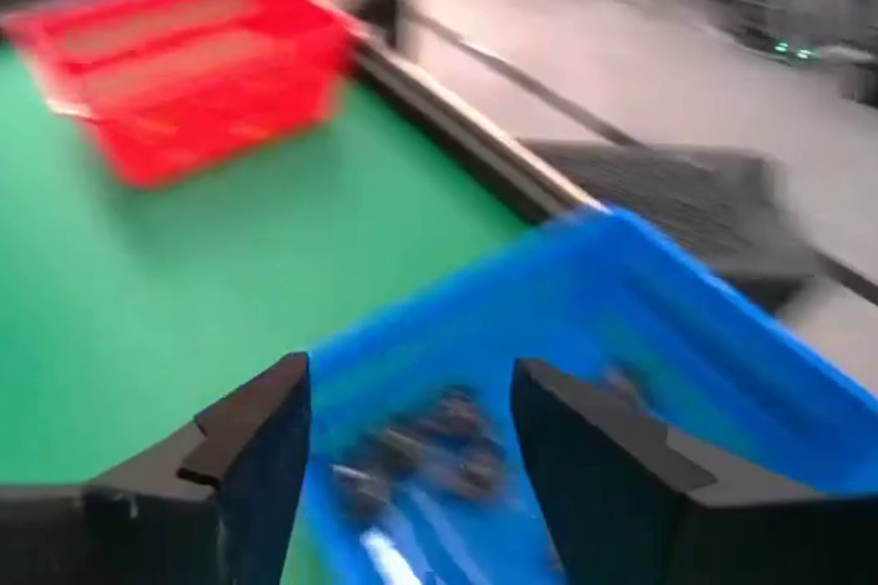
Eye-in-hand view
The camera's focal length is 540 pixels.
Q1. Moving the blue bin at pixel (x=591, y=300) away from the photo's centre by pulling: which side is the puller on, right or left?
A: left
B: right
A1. B

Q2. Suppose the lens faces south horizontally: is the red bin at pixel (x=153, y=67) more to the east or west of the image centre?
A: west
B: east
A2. B

